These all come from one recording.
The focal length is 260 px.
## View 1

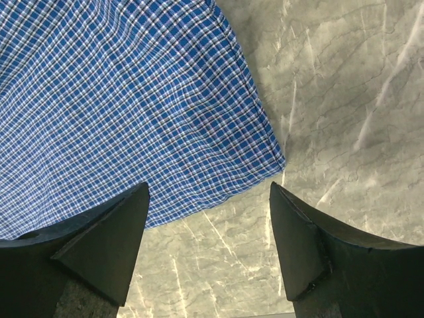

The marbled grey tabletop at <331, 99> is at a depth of 156 millimeters.
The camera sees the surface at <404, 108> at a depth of 148 millimeters.
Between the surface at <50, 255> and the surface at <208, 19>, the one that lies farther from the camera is the surface at <208, 19>.
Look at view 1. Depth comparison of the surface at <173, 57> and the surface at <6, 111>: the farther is the surface at <6, 111>.
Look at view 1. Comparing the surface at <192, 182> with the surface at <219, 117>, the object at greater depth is the surface at <192, 182>.
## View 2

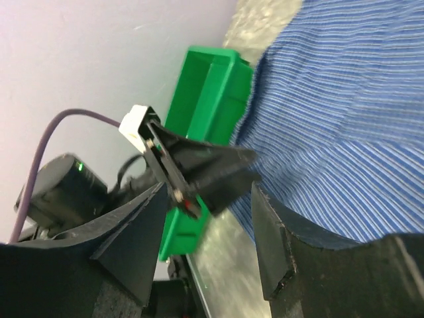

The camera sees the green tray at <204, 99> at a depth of 565 millimeters.
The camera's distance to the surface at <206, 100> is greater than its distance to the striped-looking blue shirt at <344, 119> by 311 millimeters.
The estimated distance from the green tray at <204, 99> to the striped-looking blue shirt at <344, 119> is 363 millimeters.
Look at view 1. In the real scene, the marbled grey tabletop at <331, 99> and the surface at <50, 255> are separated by 155 millimeters, point to point.
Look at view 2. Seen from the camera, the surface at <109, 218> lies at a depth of 92 millimeters.
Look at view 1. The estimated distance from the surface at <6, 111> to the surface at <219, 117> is 191 millimeters.
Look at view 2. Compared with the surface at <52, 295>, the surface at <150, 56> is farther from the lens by 490 millimeters.
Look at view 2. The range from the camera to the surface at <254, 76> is 350 millimeters.
